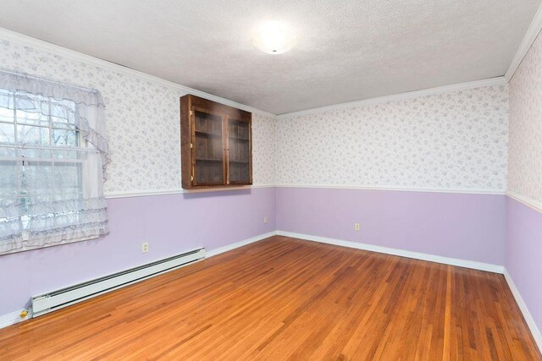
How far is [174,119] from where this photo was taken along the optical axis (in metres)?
3.35

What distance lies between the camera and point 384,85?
3354 mm

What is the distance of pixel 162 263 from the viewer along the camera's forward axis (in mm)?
3113

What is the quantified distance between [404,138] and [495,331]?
8.16 feet

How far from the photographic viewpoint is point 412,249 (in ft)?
12.1

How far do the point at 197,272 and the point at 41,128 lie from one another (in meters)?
2.15

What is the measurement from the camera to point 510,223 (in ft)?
9.29

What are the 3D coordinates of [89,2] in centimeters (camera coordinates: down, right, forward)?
(-120, -123, 174)

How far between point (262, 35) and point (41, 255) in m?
2.71

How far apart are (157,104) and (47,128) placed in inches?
45.9

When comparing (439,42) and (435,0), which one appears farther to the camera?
(439,42)

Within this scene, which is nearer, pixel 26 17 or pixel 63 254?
pixel 26 17

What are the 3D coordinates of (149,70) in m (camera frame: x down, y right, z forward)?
(-1.23, -1.36, 2.88)

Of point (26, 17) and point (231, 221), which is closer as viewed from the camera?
point (26, 17)

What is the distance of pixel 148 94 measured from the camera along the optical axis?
10.1ft

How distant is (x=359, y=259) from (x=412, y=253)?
78cm

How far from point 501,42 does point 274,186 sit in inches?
145

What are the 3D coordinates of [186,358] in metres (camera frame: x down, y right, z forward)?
(1.18, -0.56, 1.71)

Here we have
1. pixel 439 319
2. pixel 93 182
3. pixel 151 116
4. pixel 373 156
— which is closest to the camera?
pixel 439 319

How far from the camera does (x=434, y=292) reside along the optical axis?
2.61 meters

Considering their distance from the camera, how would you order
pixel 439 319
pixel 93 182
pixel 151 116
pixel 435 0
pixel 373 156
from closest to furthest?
pixel 435 0, pixel 439 319, pixel 93 182, pixel 151 116, pixel 373 156

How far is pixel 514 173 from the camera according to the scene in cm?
270

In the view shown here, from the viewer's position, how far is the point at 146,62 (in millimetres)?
2682
